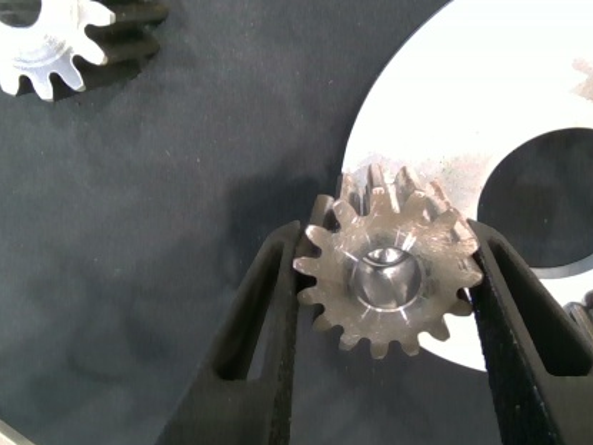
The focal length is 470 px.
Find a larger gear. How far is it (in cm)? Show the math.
Pixel: (393, 269)
Endpoints: (341, 334), (442, 195)
Apparent size = sqrt((442 - 341)^2 + (334 - 195)^2) = 172 px
True size ≈ 3.9 cm
Distance from the camera = focal length * true size / apparent size = 470 * 3.9 / 172 = 10.7 cm
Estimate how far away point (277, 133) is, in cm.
14.8
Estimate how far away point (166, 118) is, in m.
0.15
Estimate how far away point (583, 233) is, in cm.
15.2
